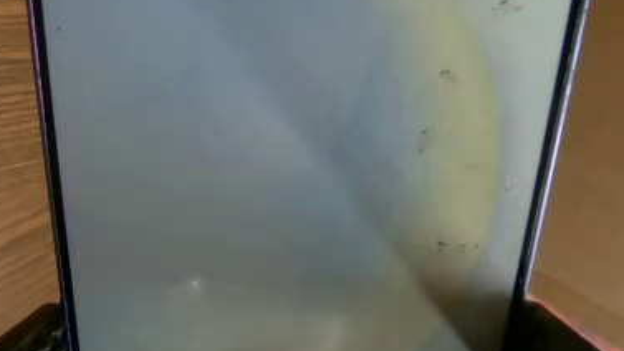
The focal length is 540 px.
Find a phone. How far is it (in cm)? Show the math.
Pixel: (308, 0)
Edge pixels: (45, 142), (556, 142)
Size in the image = 556 - 45 = 511 px
True size: about 7.6 cm
Depth = focal length * true size / size in the image = 540 * 7.6 / 511 = 8.0 cm
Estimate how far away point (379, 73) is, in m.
0.077
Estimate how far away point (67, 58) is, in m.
0.075
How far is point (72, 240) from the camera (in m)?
0.084
